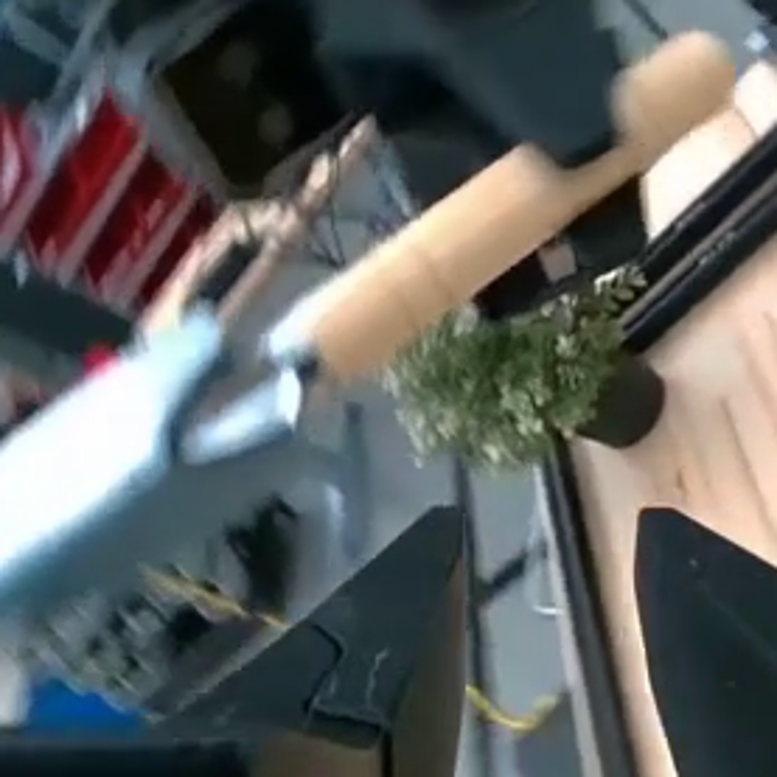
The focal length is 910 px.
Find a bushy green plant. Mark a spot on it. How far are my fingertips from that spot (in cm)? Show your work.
Where the fingertips would meet: at (557, 557), depth ≈ 11.0 cm
Bushy green plant: at (495, 385), depth ≈ 56.0 cm
Forward = object depth − fingertip depth = 56.0 − 11.0 = 45.0 cm
Right of the fingertips ≈ 0.3 cm
Down from the fingertips ≈ -2.7 cm
Straight-line distance = √(forward² + right² + down²) = √(45.0² + 0.3² + (-2.7)²) = 45.1 cm
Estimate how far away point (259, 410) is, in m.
0.15
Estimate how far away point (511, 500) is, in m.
2.31
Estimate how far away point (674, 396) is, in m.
0.65
